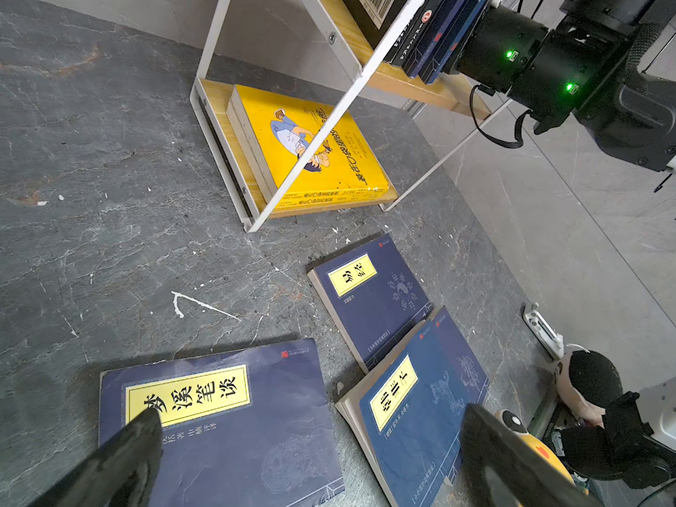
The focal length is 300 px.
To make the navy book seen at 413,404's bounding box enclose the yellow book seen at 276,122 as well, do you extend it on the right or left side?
left
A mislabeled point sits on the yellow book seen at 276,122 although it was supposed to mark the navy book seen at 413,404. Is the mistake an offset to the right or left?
left
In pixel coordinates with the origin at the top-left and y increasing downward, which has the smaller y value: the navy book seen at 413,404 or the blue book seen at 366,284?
the blue book
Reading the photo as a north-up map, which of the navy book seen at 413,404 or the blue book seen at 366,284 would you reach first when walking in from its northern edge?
the blue book
